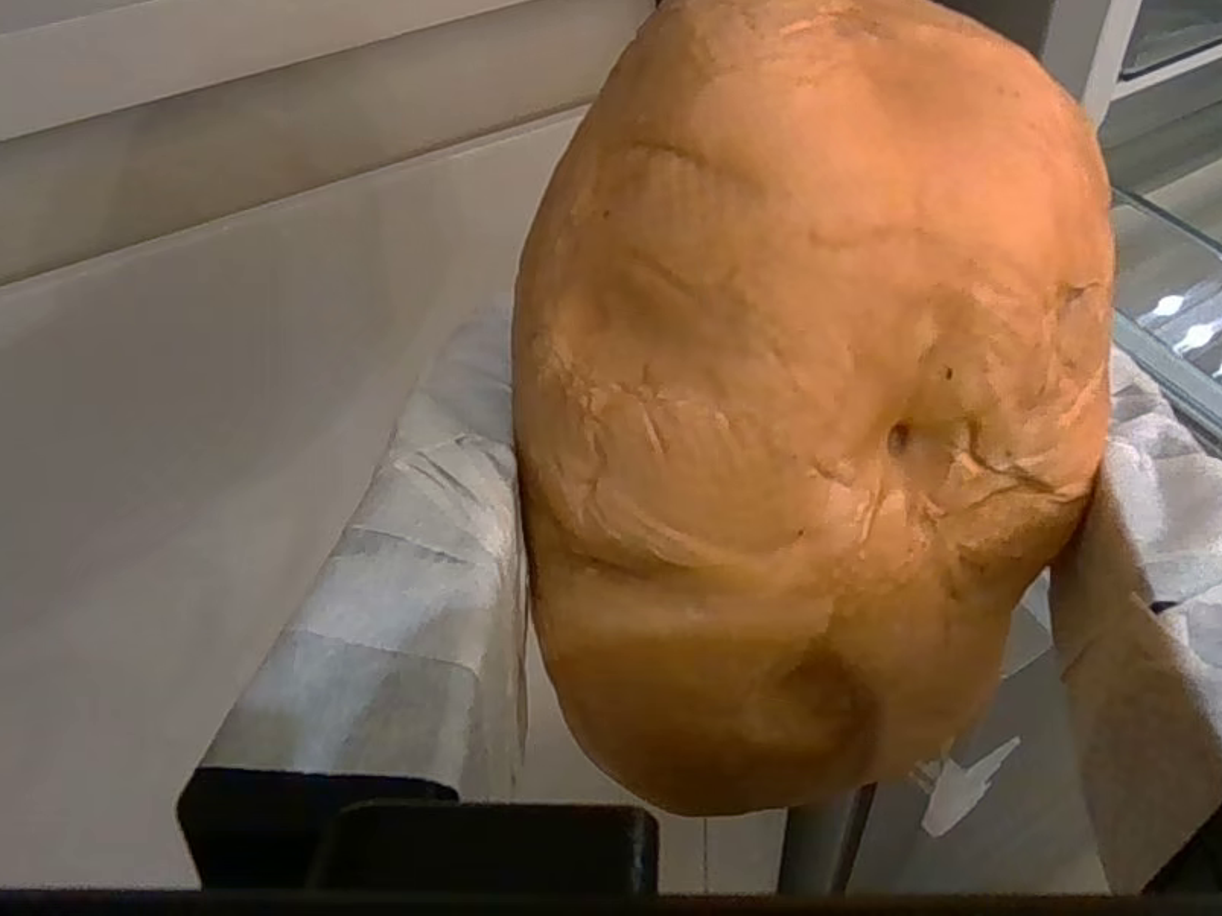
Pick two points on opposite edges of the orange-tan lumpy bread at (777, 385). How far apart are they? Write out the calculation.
Real size ~ 6.5 cm
Edges: (513, 385), (1107, 385)
Size in pixels = 1107 - 513 = 594 px
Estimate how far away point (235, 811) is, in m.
0.077
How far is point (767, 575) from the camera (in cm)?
10.4
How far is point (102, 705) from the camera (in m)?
0.268
